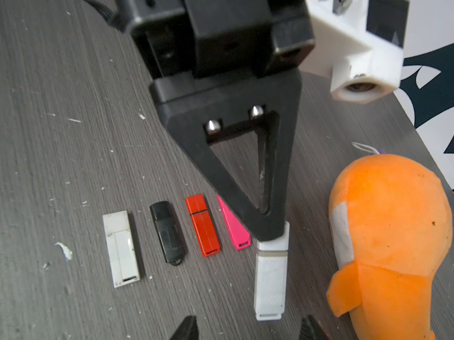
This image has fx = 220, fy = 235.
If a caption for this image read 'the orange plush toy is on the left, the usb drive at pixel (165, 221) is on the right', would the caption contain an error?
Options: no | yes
yes
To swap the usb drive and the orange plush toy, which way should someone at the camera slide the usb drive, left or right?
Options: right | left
right
